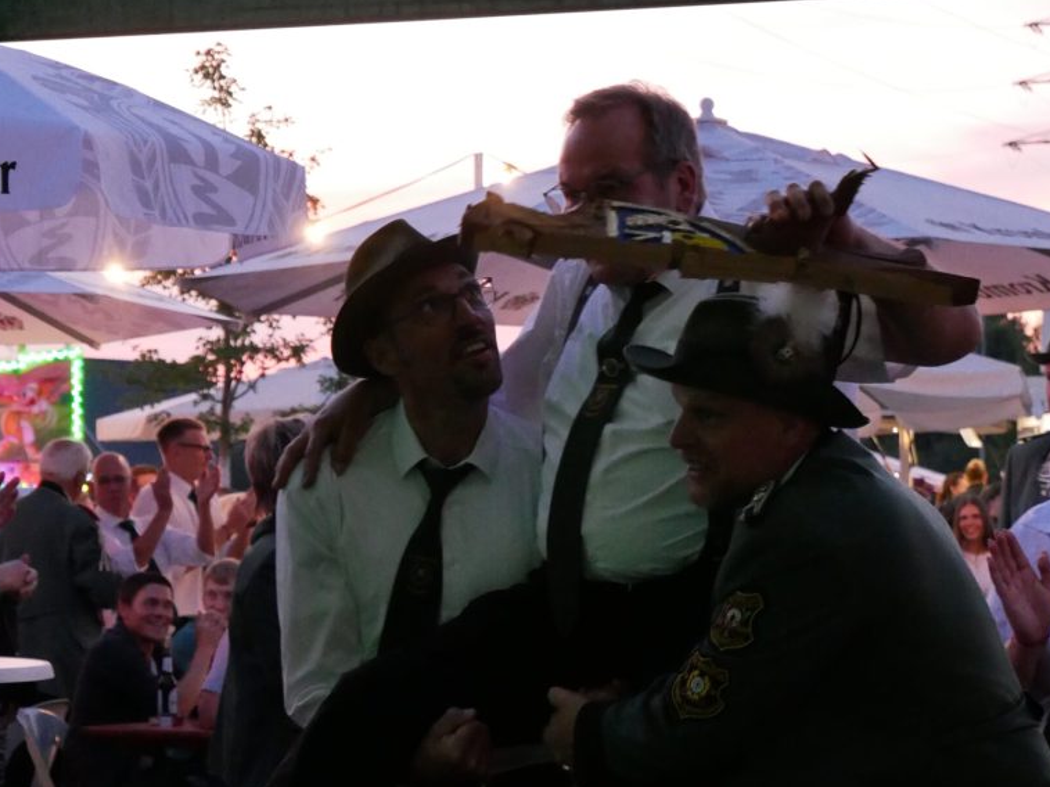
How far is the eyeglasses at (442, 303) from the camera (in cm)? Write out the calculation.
Edge pixels: (403, 307), (490, 306)
True span ≈ 12.3 cm
Apparent span = √((490 − 403)² + (307 − 306)²) = 87 px
Focal length ≈ 3360 px
Distance from the camera = focal length × true span ÷ apparent span = 3360 × 12.3 ÷ 87 = 475.0 cm
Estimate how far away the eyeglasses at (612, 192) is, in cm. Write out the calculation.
Edge pixels: (545, 193), (662, 185)
True span ≈ 16.0 cm
Apparent span = √((662 − 545)² + (193 − 185)²) = 117 px
Distance from the camera = focal length × true span ÷ apparent span = 3360 × 16.0 ÷ 117 = 459.5 cm
